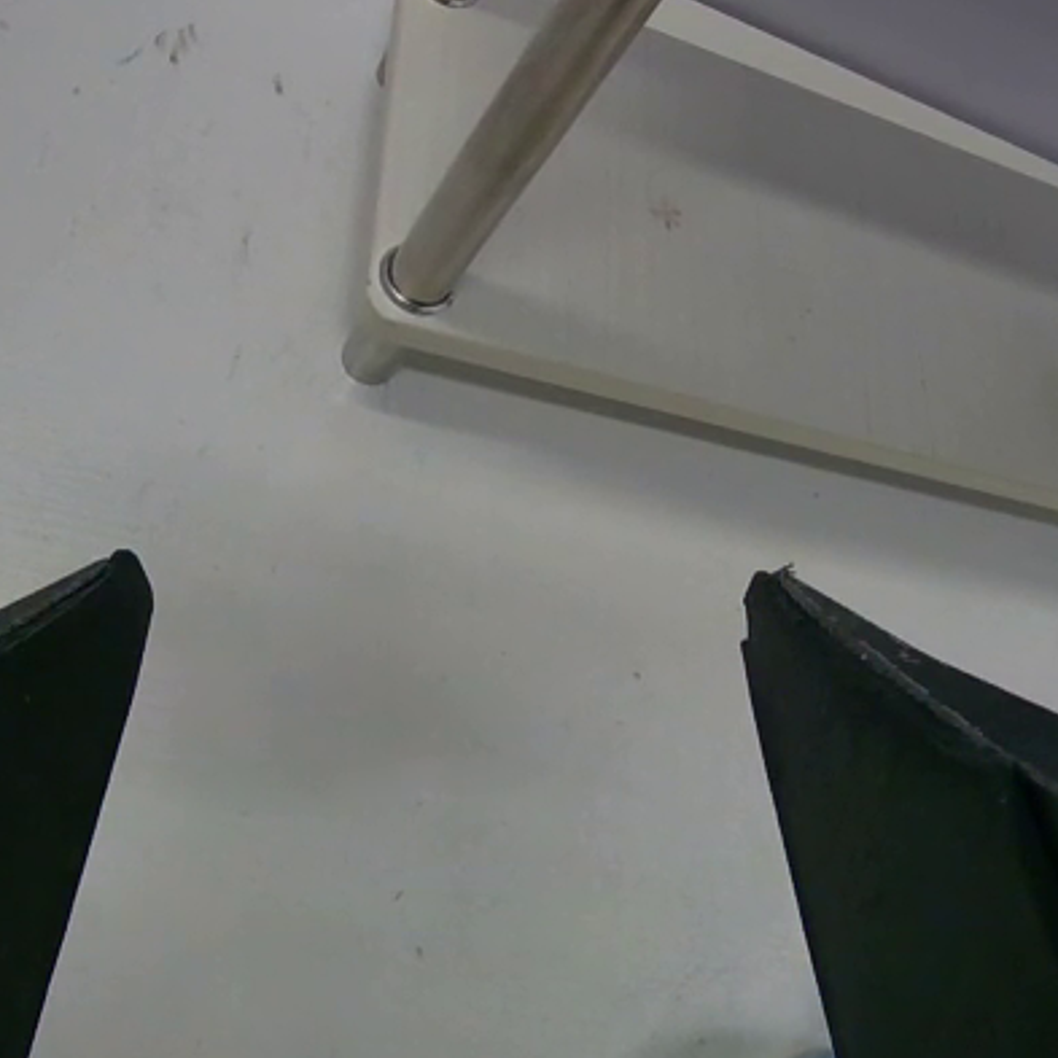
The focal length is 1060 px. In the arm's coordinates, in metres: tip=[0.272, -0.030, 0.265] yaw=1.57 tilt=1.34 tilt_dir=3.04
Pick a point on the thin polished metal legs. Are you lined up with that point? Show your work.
Thin polished metal legs: at (555, 52)
Going straight down, the gripper lands at: (178, 802)
Error right in the image ≈ 0.050 m
Error up in the image ≈ 0.176 m
Image right, in the arm's axes = (cos(yaw), sin(yaw)) = (cos(1.57), sin(1.57)) = (0.001, 1.000)
Image up, in the arm's axes = (-sin(yaw), cos(yaw)) = (-1.000, 0.001)
Move = error right · image right + error up · image up = 0.050 · (0.001, 1.000) + 0.176 · (-1.000, 0.001) = (-0.176, 0.050) m
Goal = tip + move = (0.272, -0.030) + (-0.176, 0.050) = (0.096, 0.020) m
Length of the move = √((-0.176)² + 0.050²) = 0.183 m
Lined up (within 0.02 m)? 0.183 ≥ 0.02, so no
